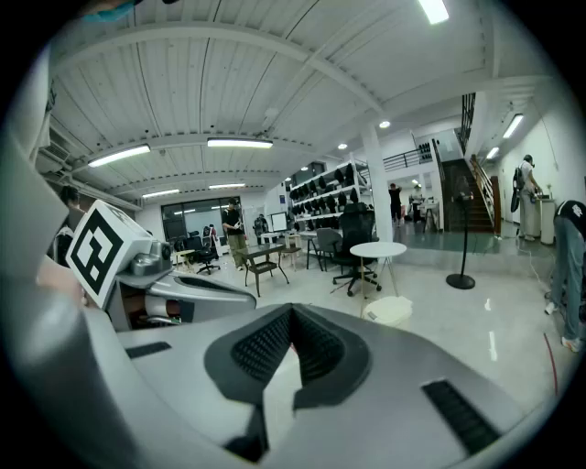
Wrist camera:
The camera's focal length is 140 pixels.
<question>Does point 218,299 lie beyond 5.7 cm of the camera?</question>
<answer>yes</answer>
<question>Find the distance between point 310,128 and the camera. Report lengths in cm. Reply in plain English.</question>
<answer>Measured from the camera, point 310,128 is 240.8 cm away.</answer>
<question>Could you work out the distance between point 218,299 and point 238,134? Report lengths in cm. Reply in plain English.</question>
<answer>distance from point 218,299 to point 238,134 is roughly 307.9 cm</answer>
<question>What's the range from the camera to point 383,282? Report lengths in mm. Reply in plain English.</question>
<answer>The z-distance from the camera to point 383,282 is 1659 mm.</answer>
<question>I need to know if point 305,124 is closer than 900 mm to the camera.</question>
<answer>no</answer>
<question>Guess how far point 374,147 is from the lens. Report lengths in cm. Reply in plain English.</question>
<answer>From the viewpoint of this photo, point 374,147 is 205.7 cm away.</answer>
